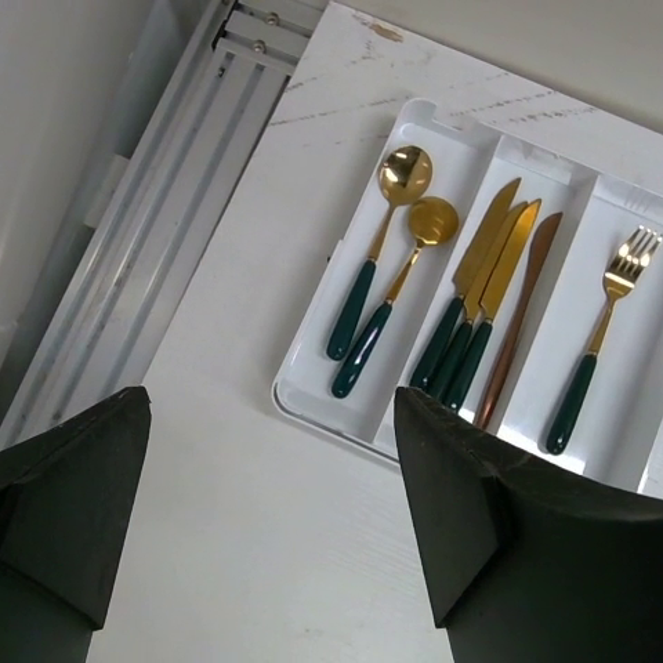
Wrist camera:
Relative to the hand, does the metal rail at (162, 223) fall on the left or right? left
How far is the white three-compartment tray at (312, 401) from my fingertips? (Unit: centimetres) 28 centimetres
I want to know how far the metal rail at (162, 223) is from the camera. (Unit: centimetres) 46 centimetres
